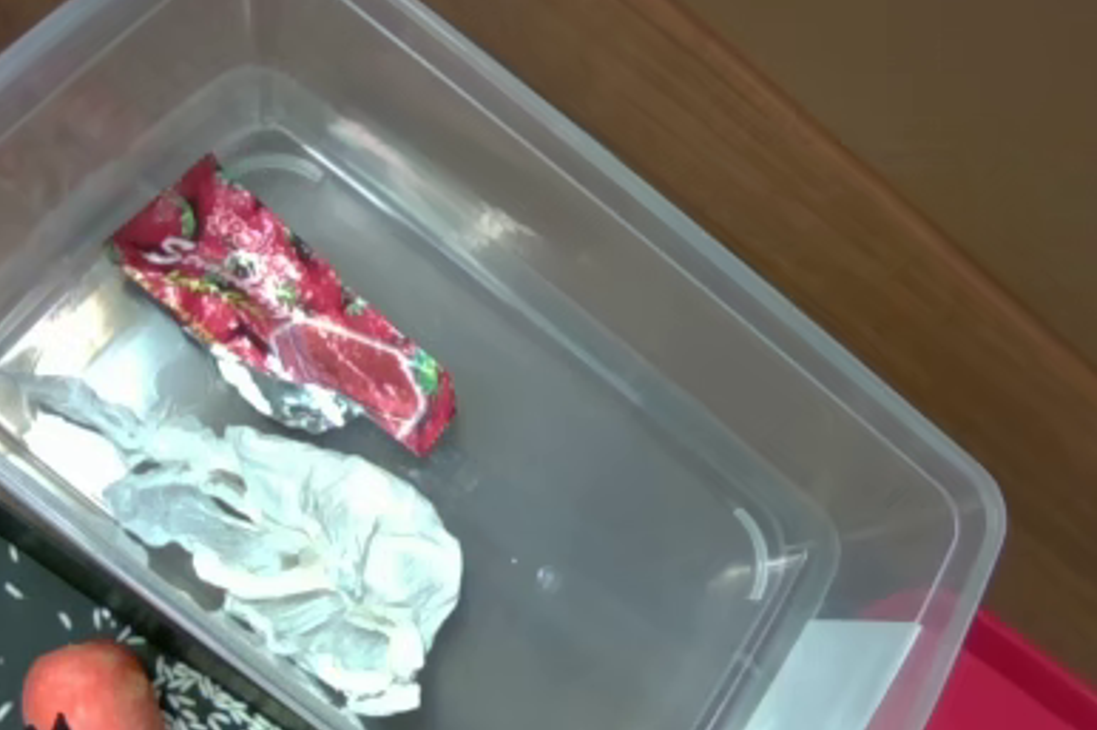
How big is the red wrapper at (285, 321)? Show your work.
Physical span ≈ 13.8 cm
Endpoints: (154, 203), (428, 450)
Apparent span = √((428 − 154)² + (450 − 203)²) = 369 px
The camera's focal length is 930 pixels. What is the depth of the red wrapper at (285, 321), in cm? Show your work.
Distance = focal length × physical span / apparent span = 930 × 13.8 / 369 = 34.8 cm
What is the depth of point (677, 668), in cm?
36.6
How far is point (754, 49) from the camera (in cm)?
43.7
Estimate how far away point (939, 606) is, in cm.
29.0
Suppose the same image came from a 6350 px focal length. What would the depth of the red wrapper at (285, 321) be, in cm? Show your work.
Distance = focal length × physical span / apparent span = 6350 × 13.8 / 369 = 237.5 cm
